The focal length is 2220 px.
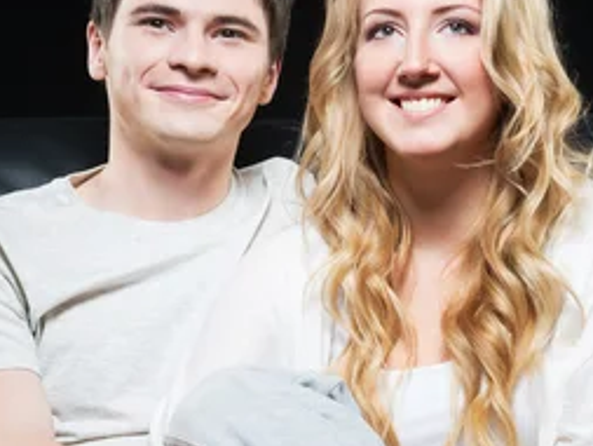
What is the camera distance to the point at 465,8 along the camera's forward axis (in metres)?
2.72

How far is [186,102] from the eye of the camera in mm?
2810

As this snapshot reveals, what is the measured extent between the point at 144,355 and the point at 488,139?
0.51 metres

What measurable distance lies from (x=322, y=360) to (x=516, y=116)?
380mm

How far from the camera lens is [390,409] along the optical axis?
2607 millimetres

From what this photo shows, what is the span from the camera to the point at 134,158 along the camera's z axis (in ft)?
9.47

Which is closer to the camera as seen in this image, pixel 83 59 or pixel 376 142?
pixel 376 142

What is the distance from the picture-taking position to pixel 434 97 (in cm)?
270

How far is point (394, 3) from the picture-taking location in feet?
8.97

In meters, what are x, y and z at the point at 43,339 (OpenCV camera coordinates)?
(-0.32, 0.15, 2.80)

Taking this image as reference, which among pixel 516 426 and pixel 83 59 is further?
pixel 83 59

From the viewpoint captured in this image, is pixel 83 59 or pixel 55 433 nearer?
pixel 55 433

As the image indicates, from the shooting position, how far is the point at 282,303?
2.72m

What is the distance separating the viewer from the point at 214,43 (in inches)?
112

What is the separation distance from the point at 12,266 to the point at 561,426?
29.1 inches

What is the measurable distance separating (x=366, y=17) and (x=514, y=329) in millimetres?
444

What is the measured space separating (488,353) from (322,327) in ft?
0.73

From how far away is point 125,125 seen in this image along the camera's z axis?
2883 millimetres

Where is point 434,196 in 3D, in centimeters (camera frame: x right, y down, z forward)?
(18, -3, 280)

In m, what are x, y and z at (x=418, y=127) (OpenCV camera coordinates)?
(0.15, -0.12, 2.70)

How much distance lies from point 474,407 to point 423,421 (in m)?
0.07
